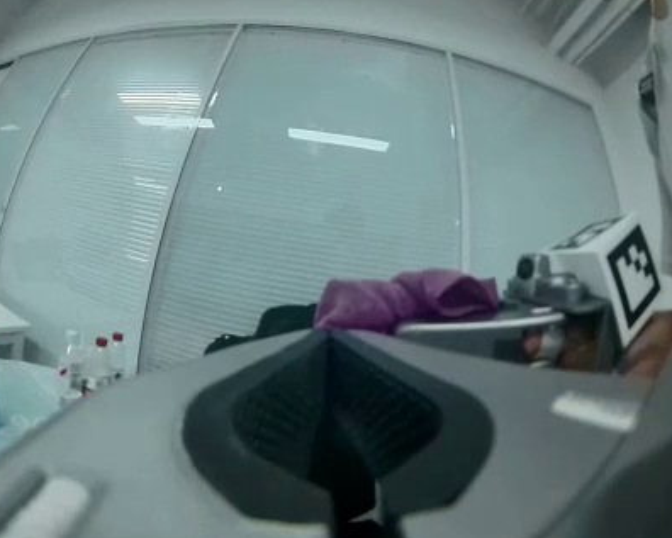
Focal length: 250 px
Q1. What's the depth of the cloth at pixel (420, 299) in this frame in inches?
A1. 6.1 in.

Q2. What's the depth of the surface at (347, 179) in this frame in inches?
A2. 35.9 in.

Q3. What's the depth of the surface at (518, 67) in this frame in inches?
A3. 40.1 in.

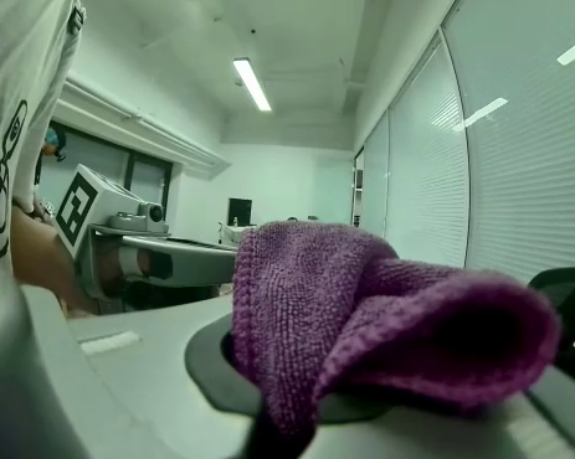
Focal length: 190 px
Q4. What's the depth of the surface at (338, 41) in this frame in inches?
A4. 64.3 in.

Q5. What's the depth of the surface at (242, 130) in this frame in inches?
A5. 157.0 in.

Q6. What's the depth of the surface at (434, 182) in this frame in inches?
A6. 36.0 in.

